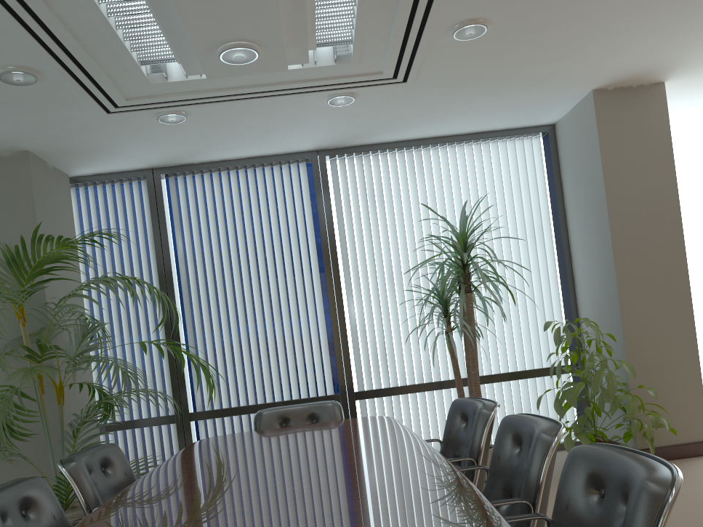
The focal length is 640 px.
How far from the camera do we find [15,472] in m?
4.80

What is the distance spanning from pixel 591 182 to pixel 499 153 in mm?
1050

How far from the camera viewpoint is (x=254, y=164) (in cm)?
603

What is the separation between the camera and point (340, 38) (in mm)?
3925

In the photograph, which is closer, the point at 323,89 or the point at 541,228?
the point at 323,89

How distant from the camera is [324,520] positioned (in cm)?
198

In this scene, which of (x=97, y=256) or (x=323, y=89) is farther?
(x=97, y=256)

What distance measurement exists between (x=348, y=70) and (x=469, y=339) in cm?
225

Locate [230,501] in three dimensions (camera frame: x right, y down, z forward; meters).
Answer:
(-0.46, 0.91, 2.37)

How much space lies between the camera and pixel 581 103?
5.55 meters

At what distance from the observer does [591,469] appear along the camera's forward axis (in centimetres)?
205

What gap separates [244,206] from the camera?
6084 mm

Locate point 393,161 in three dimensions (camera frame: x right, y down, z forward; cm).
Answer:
(40, -96, 618)

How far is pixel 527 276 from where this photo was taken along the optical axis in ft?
20.1

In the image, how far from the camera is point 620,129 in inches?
209

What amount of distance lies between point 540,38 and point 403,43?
2.97ft

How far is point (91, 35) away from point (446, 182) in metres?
3.55

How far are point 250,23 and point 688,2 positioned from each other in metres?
2.64

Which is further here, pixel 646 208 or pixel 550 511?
pixel 646 208

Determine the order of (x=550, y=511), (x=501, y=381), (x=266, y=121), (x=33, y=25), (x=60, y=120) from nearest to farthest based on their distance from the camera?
(x=33, y=25)
(x=550, y=511)
(x=60, y=120)
(x=266, y=121)
(x=501, y=381)

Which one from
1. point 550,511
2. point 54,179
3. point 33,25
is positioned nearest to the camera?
point 33,25

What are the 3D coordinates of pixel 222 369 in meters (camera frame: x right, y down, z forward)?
(-1.20, 0.99, 5.89)

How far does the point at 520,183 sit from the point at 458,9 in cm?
275
